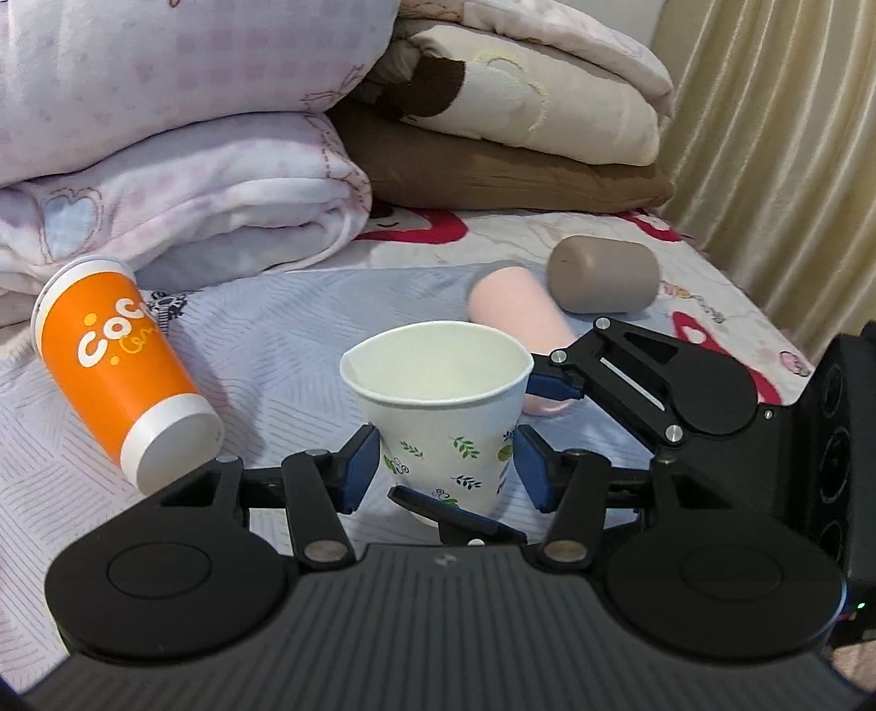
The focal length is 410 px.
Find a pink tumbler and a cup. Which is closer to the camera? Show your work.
Pink tumbler: pixel (506, 299), depth ≈ 28.3 cm
Cup: pixel (439, 450), depth ≈ 13.4 cm
Depths: 13.4 < 28.3
Closer: cup
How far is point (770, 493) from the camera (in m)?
0.101
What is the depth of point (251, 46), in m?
0.209
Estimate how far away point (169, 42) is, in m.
0.167
